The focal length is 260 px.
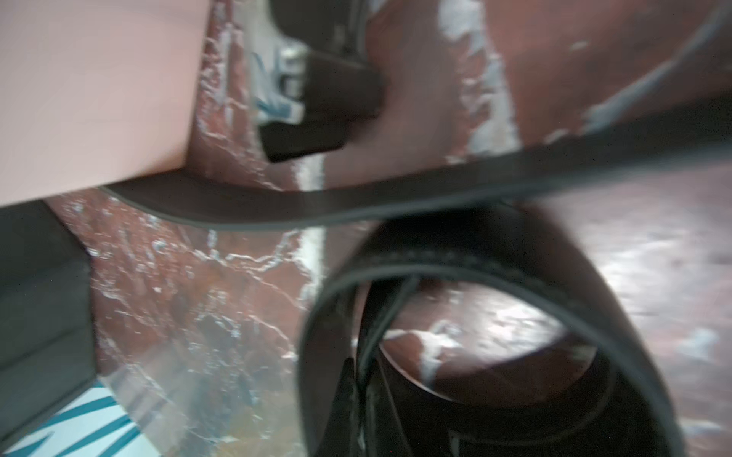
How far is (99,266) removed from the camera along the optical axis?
245 mm

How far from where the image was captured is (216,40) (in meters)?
0.102

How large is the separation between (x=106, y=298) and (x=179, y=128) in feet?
0.853

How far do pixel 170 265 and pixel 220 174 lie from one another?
0.100 m

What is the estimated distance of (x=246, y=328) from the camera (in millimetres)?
170

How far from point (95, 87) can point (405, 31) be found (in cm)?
10.0

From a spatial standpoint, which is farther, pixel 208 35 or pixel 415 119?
pixel 208 35

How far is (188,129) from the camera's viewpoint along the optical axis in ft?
0.405

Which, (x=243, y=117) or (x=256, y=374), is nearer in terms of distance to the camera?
(x=243, y=117)

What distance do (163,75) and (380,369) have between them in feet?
0.423

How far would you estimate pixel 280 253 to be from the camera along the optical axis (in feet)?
0.427

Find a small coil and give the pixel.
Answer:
(474, 253)

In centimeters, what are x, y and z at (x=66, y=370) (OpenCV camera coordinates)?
(-37.2, 17.3, 32.5)

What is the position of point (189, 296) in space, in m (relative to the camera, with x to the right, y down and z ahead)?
(-0.125, 0.049, 0.188)

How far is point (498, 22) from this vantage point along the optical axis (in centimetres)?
6.6

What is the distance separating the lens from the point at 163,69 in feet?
0.319

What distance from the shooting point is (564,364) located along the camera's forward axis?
88 millimetres

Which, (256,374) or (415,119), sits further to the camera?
(256,374)
